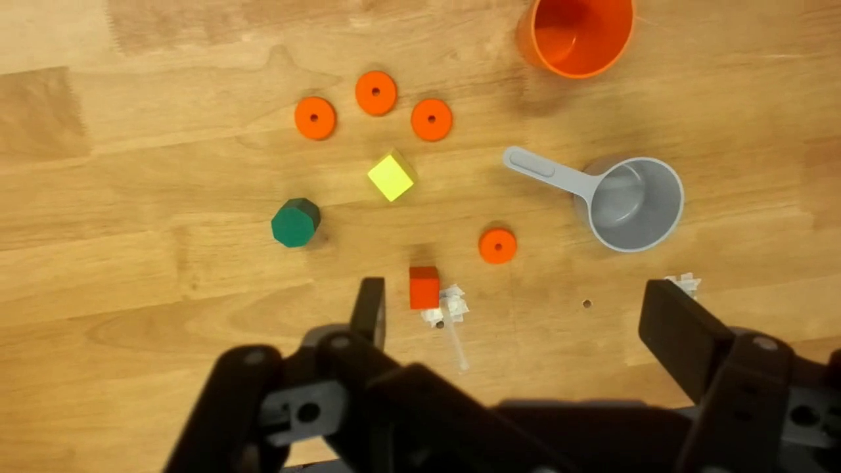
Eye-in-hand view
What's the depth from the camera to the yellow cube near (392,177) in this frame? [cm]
Depth: 43.4 centimetres.
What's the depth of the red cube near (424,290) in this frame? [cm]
Depth: 46.2 centimetres.
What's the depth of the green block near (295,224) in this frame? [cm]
Depth: 43.2 centimetres.
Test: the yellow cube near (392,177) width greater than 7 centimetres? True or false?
False.
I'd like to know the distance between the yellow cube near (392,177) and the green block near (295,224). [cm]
I get 9.7 centimetres.
